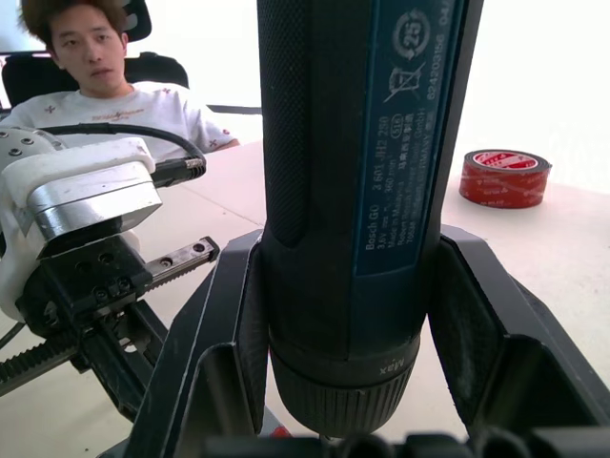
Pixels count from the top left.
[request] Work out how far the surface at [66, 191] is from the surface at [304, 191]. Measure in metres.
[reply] About 0.092 m
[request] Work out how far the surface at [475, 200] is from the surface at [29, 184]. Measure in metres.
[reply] About 0.533 m
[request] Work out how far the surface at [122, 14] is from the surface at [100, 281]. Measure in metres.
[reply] About 0.929 m
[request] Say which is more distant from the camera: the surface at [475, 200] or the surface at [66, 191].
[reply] The surface at [475, 200]
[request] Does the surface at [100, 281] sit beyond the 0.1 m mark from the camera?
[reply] Yes
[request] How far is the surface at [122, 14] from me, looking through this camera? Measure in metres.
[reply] About 0.849 m
